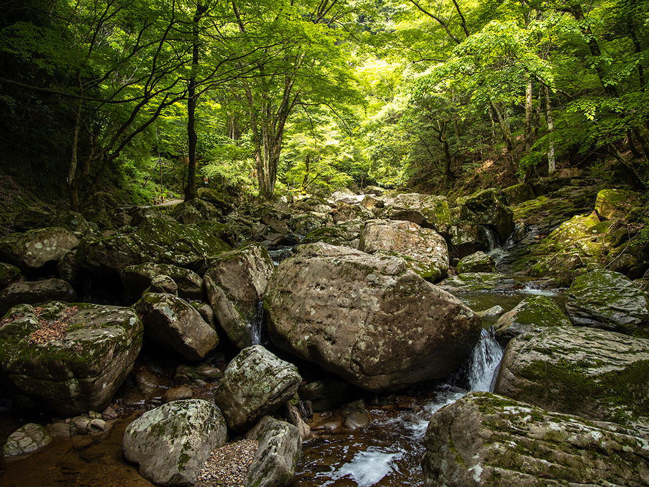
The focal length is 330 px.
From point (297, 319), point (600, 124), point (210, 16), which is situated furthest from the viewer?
point (600, 124)

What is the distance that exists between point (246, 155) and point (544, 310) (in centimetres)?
2006

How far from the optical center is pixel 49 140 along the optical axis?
12698mm

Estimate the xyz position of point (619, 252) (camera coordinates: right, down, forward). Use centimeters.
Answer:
(734, 23, 802)

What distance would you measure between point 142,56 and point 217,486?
10623 millimetres

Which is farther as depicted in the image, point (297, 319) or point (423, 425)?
point (297, 319)

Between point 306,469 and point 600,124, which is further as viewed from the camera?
point 600,124

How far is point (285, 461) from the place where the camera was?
10.4 ft

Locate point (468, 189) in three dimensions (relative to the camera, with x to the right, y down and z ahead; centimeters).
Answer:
(953, -359, 2141)

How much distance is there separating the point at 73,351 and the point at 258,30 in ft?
26.4

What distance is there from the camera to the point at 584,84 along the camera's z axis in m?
11.7

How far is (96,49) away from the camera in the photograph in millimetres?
8718

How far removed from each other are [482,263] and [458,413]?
8234 mm

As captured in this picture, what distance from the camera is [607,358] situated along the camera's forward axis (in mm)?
3529

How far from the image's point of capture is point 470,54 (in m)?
9.97

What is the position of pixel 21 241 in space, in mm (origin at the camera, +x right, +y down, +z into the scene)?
(-5428, -27, 5921)

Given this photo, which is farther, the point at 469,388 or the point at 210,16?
the point at 210,16

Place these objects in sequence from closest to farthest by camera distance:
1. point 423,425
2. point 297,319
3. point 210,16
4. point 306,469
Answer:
1. point 306,469
2. point 423,425
3. point 297,319
4. point 210,16

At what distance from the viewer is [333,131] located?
977 inches

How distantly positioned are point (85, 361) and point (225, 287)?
230cm

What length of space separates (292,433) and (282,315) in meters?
1.85

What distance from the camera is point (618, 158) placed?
10650 millimetres

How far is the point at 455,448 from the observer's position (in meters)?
2.68
